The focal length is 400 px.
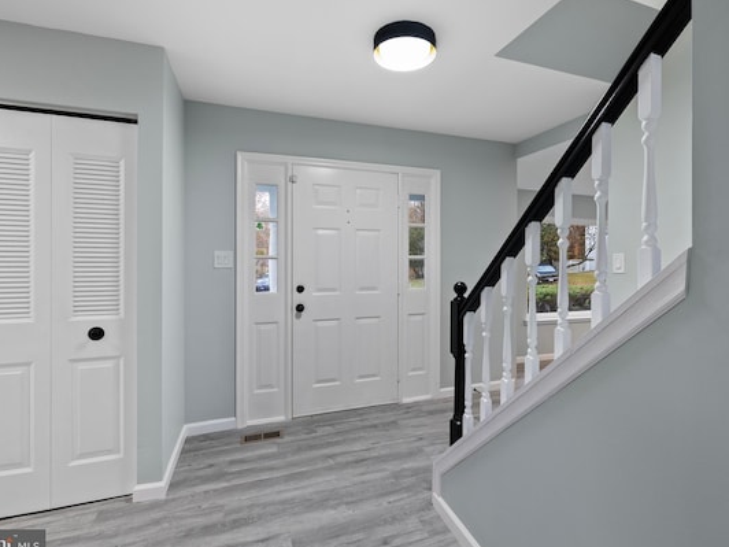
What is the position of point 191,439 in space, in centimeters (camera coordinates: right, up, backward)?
(-125, -121, -300)

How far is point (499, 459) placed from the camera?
153cm

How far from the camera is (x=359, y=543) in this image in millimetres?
1830

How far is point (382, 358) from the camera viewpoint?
3558 millimetres

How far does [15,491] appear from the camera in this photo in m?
2.10

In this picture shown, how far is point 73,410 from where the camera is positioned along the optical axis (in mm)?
2176

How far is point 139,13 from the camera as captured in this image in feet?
6.37

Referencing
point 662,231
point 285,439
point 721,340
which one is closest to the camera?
point 721,340

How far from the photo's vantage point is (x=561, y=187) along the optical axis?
1250mm

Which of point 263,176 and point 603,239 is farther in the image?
point 263,176

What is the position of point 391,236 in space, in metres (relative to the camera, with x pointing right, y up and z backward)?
(0.25, 0.33, -3.54)

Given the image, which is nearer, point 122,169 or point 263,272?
point 122,169

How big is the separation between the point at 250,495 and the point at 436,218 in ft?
8.43

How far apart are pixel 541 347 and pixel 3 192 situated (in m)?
5.33

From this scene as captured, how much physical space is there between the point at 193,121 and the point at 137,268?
1.38 m

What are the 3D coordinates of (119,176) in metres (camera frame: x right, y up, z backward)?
(-1.30, 0.52, -2.21)

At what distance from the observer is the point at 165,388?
2357 millimetres

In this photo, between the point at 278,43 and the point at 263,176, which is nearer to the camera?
the point at 278,43

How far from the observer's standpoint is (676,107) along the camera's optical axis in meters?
2.02

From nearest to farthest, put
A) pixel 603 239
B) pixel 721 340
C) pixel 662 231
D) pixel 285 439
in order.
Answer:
pixel 721 340 < pixel 603 239 < pixel 662 231 < pixel 285 439

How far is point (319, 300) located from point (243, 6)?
2.11m

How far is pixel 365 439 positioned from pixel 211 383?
4.05 feet

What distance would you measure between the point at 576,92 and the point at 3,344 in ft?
12.0
